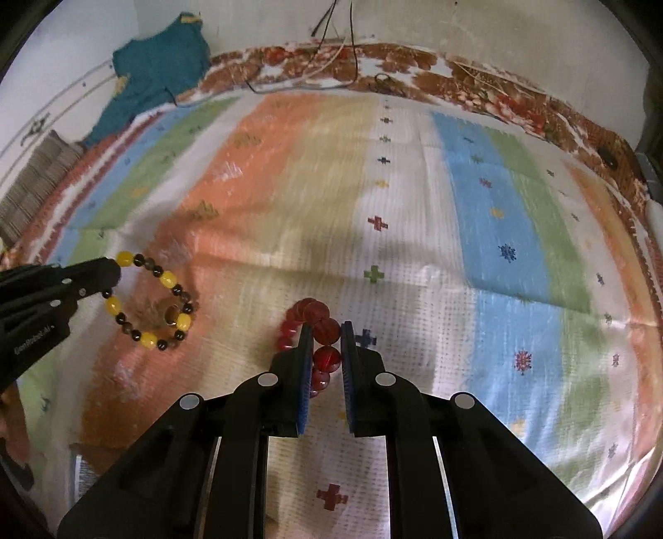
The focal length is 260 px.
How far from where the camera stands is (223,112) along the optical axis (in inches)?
15.20

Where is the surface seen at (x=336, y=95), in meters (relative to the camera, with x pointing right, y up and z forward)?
(0.011, 0.341, 0.410)

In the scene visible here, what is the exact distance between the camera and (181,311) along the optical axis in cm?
18.7

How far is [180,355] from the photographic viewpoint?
0.170m

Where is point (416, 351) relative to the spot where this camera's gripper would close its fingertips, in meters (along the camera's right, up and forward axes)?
(0.060, -0.021, 0.039)

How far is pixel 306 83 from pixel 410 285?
0.515 m

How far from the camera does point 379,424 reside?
0.215ft

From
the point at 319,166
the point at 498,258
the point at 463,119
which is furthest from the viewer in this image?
the point at 463,119

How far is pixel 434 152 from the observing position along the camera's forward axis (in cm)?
30.5

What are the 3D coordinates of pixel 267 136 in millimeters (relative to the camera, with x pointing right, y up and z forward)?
(-91, 195, 325)

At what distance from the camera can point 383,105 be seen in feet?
1.259

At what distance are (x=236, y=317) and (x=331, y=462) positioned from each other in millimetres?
128

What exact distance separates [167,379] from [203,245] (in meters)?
0.130

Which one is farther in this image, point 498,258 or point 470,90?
point 470,90

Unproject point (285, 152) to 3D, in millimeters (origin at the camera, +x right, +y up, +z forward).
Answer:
(-59, 152, 300)

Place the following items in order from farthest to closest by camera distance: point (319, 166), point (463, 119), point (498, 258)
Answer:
point (463, 119)
point (319, 166)
point (498, 258)

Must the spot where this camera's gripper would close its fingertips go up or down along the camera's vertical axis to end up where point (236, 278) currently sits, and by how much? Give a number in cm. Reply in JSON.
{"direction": "up", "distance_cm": 3.0}

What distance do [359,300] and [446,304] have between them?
0.226ft

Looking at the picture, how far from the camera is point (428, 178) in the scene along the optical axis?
0.892ft

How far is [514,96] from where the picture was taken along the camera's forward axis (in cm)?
43.1

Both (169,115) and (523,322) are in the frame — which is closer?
(523,322)

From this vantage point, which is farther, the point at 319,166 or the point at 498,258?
the point at 319,166

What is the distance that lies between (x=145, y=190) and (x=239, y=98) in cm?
29.6

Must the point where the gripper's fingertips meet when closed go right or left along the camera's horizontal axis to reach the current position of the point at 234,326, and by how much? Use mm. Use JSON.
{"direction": "left", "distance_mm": 75}

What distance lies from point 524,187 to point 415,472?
1.292 feet

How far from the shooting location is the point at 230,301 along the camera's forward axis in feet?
0.641

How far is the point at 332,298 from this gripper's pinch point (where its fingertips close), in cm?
6.6
